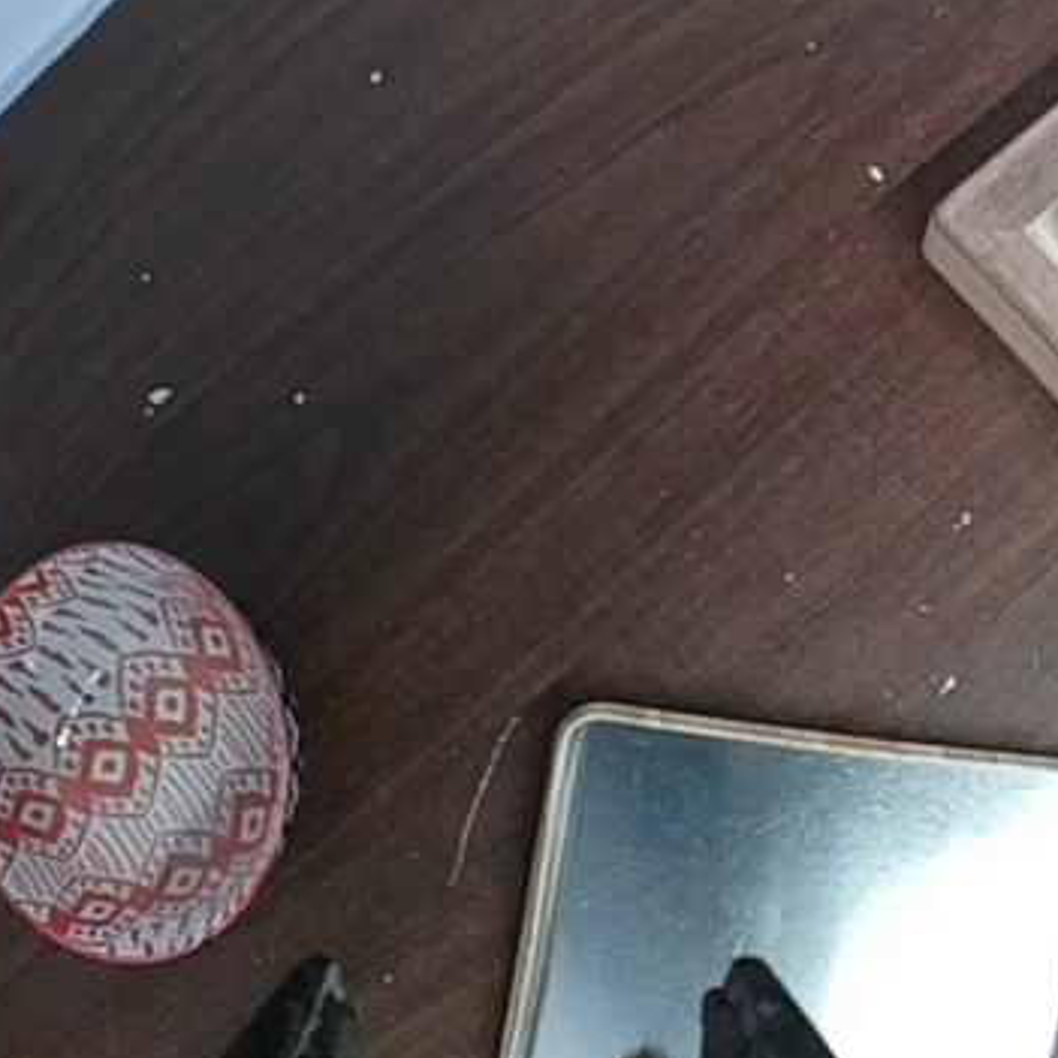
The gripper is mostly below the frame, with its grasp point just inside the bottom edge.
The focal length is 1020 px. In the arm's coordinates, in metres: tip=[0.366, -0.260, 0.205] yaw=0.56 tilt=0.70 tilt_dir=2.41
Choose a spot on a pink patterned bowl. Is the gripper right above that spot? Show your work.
Pink patterned bowl: at (119, 721)
Spot straight below the gripper: (679, 830)
Offset right in the picture ≈ -0.176 m
Offset up in the picture ≈ 0.026 m
Picture right, in the arm's axes = (cos(yaw), sin(yaw)) = (cos(0.56), sin(0.56)) = (0.847, 0.531)
Picture up, in the arm's axes = (-sin(yaw), cos(yaw)) = (-0.531, 0.847)
Move = offset right * picture right + offset up * picture up = -0.176 * (0.847, 0.531) + 0.026 * (-0.531, 0.847) = (-0.163, -0.071) m
New position = tip + move = (0.366, -0.260) + (-0.163, -0.071) = (0.203, -0.331) m
Length of the move = sqrt((-0.163)^2 + (-0.071)^2) = 0.178 m
Lined up (within 0.02 m)? 0.178 >= 0.02, so no
